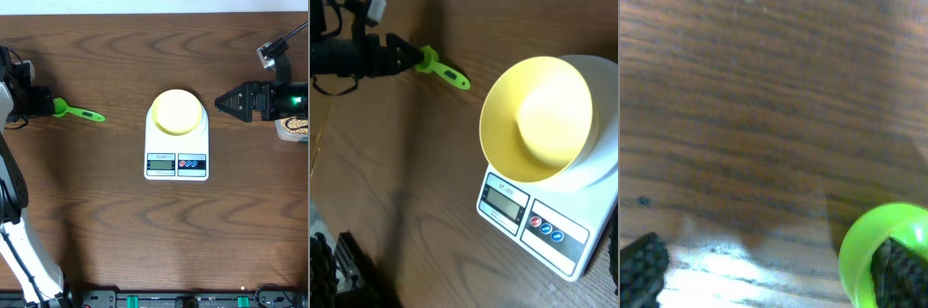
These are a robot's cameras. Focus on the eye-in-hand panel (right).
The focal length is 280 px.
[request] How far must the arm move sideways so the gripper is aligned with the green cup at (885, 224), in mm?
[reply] right by 40
